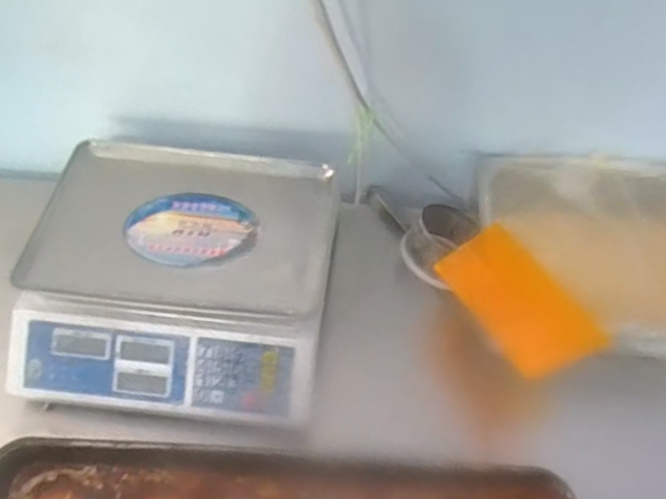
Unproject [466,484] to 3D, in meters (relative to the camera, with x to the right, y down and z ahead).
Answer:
(0.142, 0.250, 0.654)

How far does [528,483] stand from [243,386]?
0.319 m

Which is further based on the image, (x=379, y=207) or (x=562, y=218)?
(x=379, y=207)

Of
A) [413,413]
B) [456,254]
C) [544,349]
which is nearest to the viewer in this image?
[544,349]

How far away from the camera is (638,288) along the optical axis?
2.441 feet

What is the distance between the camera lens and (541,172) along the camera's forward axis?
0.784 meters

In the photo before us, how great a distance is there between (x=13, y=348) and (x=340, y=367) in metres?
0.422

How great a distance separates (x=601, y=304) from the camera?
2.377ft

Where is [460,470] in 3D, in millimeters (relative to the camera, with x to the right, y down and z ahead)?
(138, 238, 661)

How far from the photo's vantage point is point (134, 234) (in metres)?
0.729

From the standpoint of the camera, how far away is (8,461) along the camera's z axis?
0.650 meters

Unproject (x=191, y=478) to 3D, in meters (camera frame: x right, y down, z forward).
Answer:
(-0.155, 0.251, 0.681)

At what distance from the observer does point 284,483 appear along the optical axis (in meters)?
0.673

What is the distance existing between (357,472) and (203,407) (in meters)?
0.183

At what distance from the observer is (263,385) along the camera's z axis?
2.258 feet

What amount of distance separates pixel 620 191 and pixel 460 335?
0.286 m

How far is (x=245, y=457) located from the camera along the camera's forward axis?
0.692 metres

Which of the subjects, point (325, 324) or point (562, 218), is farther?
point (325, 324)

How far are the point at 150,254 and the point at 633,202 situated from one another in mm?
606

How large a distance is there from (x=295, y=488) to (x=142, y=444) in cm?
17.9

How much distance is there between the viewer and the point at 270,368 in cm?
68.8

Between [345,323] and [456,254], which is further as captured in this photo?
[345,323]

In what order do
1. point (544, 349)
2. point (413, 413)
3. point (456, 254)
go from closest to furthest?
point (544, 349), point (456, 254), point (413, 413)
